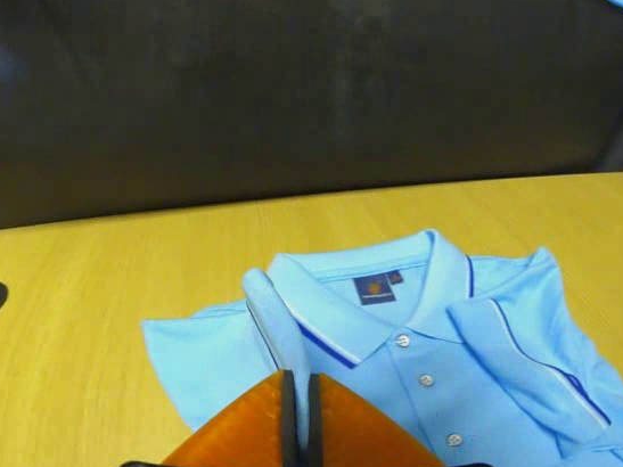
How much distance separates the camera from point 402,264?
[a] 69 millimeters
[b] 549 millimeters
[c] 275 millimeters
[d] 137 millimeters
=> [c] 275 millimeters
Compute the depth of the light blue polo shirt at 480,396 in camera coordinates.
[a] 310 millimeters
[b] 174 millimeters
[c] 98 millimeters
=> [b] 174 millimeters
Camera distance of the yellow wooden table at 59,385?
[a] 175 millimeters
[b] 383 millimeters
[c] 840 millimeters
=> [a] 175 millimeters
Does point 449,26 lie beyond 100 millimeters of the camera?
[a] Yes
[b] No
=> [a] Yes
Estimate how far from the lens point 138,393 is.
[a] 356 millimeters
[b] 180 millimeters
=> [b] 180 millimeters
